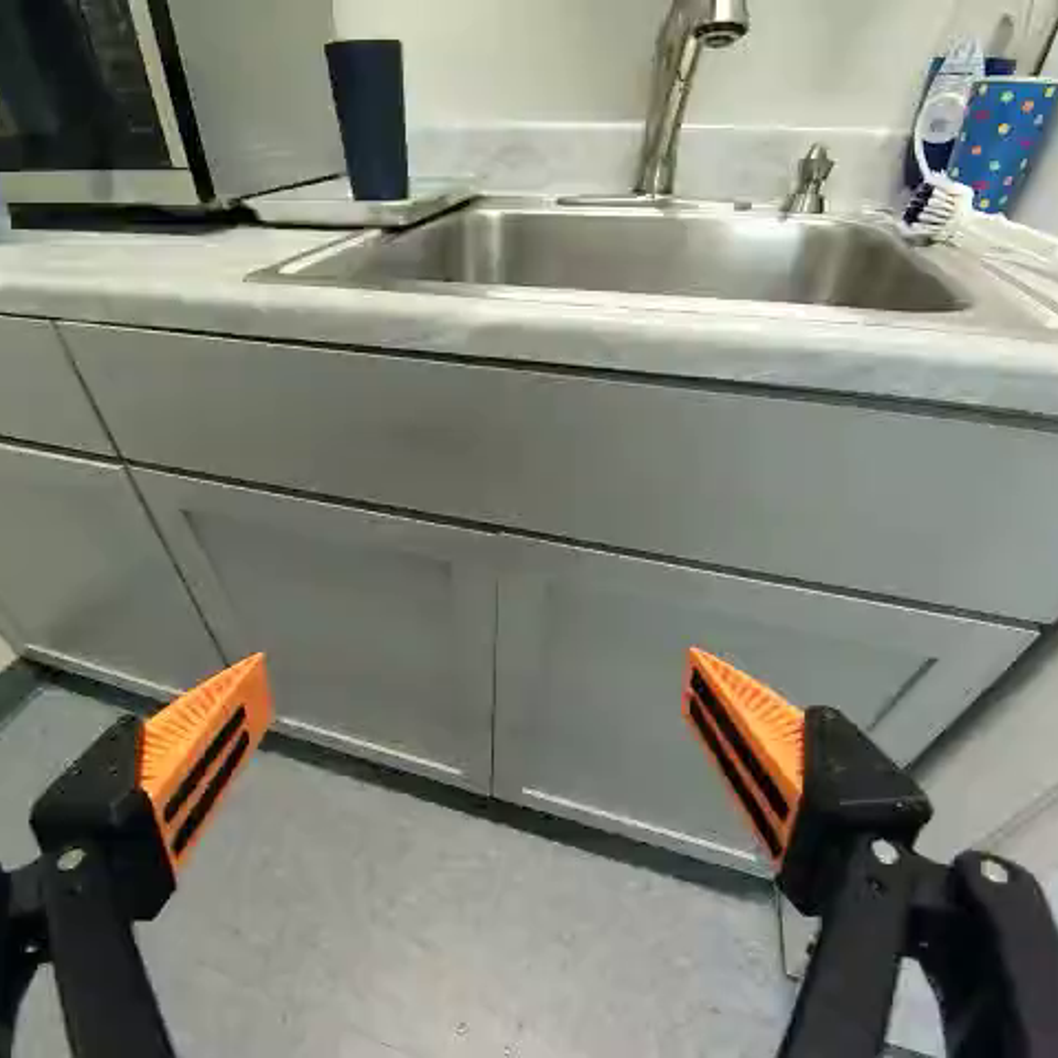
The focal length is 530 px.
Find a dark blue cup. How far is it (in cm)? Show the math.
Position in the image: (366, 67)
Edges: (340, 121), (403, 118)
Size in the image = √((403 - 340)² + (121 - 118)²) = 63 px
Real size ≈ 6.9 cm
Depth = focal length × real size / size in the image = 530 × 6.9 / 63 = 58.0 cm
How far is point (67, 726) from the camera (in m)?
1.023
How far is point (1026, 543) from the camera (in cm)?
36.8
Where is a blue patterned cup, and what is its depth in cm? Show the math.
Position in the image: (1012, 111)
Edges: (963, 121), (1036, 153)
Size in the image = √((1036 - 963)² + (153 - 121)²) = 80 px
Real size ≈ 8.3 cm
Depth = focal length × real size / size in the image = 530 × 8.3 / 80 = 55.0 cm
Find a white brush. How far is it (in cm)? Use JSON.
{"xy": [944, 214], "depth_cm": 49.8}
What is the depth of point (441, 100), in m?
0.803
